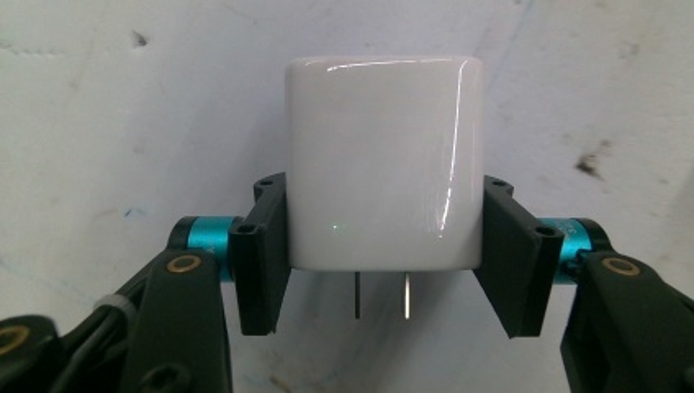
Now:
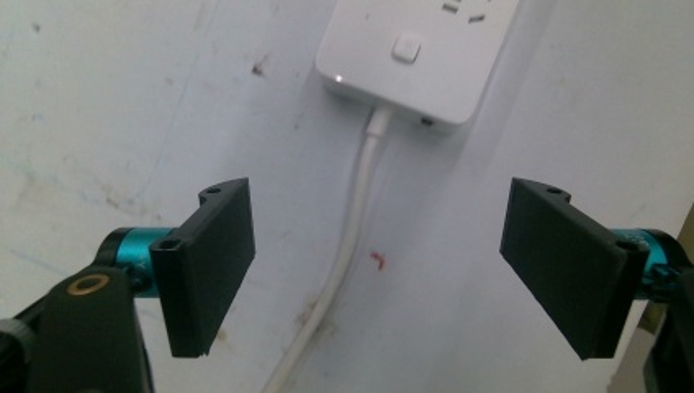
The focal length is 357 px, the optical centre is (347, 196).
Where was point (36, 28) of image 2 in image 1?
[141, 41]
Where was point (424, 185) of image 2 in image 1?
out of view
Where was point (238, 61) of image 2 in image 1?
[550, 144]
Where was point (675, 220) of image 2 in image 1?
out of view
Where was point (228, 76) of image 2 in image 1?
[529, 170]
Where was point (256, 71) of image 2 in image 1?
[583, 167]
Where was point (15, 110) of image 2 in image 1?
[91, 196]
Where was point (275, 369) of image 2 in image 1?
out of view
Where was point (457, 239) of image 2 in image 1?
out of view
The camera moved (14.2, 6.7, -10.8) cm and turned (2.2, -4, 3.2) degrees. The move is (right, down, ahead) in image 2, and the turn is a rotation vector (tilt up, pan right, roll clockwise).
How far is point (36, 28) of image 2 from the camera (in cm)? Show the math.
Match in image 1: (141, 41)
Lens distortion: small
Without the rotation = (141, 41) rotated by (-2.2, 4, -3.2) degrees = (168, 73)
Parallax in x = 168 - 36 = 132 px
Pixels from centre = 168 - 347 = -179 px
Depth = (focal length × move right - pixels from centre × move ahead) / parallax = (357 × 14.2 - (-179) × (-10.8)) / 132 = (5069.4 - 1933.2) / 132 = 3136.2 / 132 = 23.8 cm
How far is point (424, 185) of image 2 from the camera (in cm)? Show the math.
Match in image 1: out of view, so can't triangulate
Depth by eye ≈ 20.9 cm
